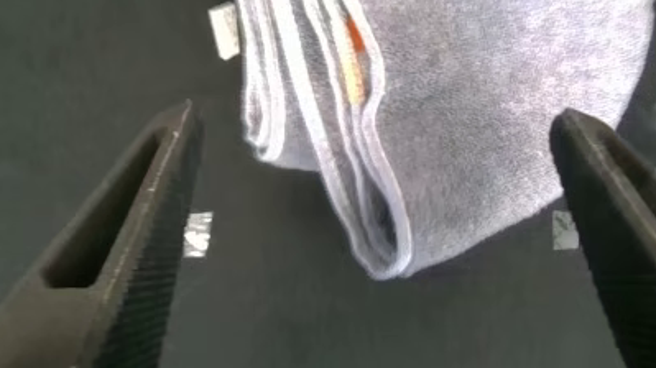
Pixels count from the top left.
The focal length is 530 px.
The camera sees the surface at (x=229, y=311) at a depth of 31 centimeters.
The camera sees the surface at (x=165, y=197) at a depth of 10 centimeters.
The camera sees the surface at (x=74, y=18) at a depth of 25 centimeters.
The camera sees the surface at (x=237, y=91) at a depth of 27 centimeters.
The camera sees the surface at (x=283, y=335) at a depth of 33 centimeters.
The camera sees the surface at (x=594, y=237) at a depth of 11 centimeters.
